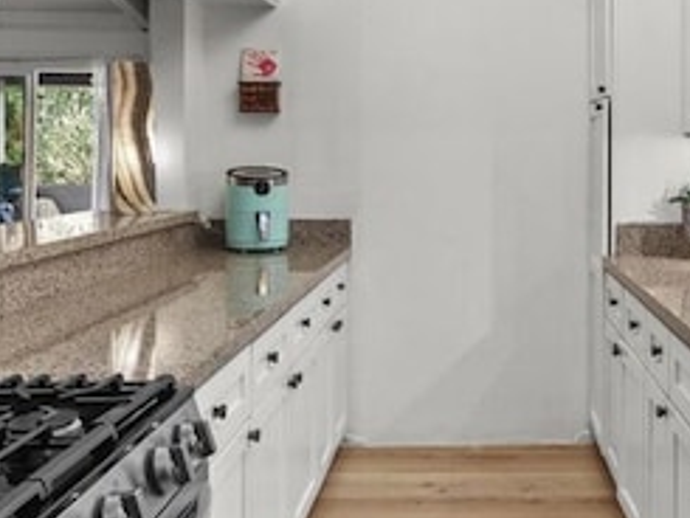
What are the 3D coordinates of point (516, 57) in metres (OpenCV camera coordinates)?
(0.76, -0.89, 4.02)

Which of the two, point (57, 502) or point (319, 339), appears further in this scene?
point (319, 339)

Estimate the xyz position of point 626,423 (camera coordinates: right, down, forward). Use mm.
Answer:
(952, 552, 3144)

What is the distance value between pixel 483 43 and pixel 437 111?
0.36 metres

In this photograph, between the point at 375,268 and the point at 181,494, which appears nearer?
the point at 181,494

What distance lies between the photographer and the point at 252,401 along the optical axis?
8.00 ft

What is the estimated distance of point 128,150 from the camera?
3953 millimetres

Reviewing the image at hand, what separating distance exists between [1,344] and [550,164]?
2.52 meters

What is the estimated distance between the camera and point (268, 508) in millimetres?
2665

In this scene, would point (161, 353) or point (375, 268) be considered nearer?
point (161, 353)

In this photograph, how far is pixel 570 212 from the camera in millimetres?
4056

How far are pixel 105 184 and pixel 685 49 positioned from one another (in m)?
2.31

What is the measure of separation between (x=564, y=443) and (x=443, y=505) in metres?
0.83

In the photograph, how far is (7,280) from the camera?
2419mm

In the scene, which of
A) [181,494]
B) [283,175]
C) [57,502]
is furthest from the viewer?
[283,175]

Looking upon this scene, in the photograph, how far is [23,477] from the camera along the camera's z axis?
126 cm

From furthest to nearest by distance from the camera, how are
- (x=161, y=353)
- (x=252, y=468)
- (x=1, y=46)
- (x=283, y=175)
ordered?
(x=283, y=175), (x=1, y=46), (x=252, y=468), (x=161, y=353)

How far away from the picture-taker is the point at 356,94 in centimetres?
414

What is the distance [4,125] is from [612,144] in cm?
215

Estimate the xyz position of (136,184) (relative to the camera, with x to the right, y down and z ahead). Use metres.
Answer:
(-0.83, -0.32, 4.01)

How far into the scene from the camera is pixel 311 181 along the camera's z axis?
13.8 ft

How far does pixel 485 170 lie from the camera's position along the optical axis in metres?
4.09

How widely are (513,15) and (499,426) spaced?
1809 mm
